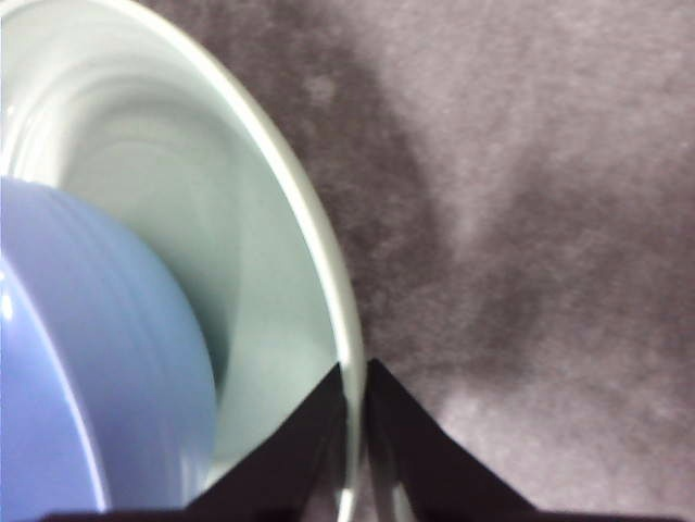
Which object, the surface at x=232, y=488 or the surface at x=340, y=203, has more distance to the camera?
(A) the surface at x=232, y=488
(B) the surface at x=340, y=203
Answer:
B
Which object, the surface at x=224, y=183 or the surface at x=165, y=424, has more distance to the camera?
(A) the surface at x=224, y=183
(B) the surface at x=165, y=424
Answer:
A
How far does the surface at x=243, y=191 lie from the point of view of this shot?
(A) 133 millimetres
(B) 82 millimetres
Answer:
A
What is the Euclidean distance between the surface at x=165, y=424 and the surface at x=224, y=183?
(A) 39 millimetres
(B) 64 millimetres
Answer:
B
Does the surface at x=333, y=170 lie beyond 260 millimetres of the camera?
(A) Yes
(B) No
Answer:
B
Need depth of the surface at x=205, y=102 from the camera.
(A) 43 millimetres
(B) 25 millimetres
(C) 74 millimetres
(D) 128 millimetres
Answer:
D
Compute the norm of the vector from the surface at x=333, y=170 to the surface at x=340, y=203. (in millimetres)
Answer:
8 millimetres
